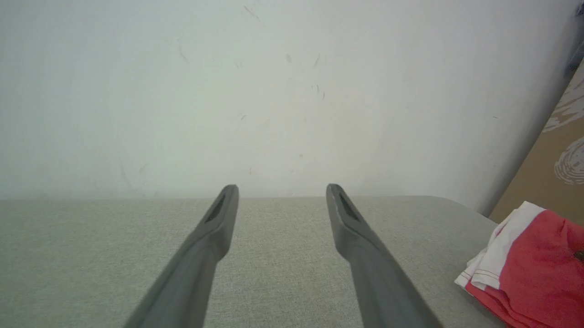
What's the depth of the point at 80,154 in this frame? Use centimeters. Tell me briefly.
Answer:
The point at 80,154 appears at a camera distance of 42.4 cm.
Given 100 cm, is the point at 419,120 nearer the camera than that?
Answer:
yes
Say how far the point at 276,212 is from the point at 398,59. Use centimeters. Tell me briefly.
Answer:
Measured point to point, the point at 276,212 and the point at 398,59 are 47.0 cm apart.
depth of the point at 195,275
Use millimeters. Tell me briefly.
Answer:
The distance between the lens and the point at 195,275 is 64 mm.
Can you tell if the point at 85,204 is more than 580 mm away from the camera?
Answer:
no
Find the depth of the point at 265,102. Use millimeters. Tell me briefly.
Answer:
The distance from the camera to the point at 265,102 is 481 mm.
